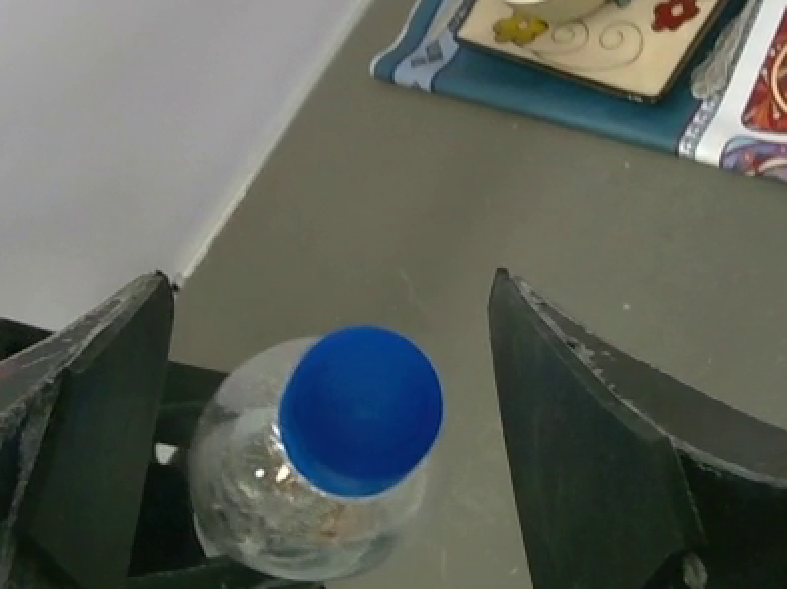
Query: what sideways move puts the gripper in line with the bottle?
Result: Left by 2 millimetres
Query: What's the range from the camera to the bottle?
Result: Approx. 138 millimetres
Query: Is the blue cap left or right of the gripper, and by how much?
Result: Right by 6 millimetres
Query: Where along the depth axis is the blue cap, counting from the camera?
Result: Approx. 140 millimetres
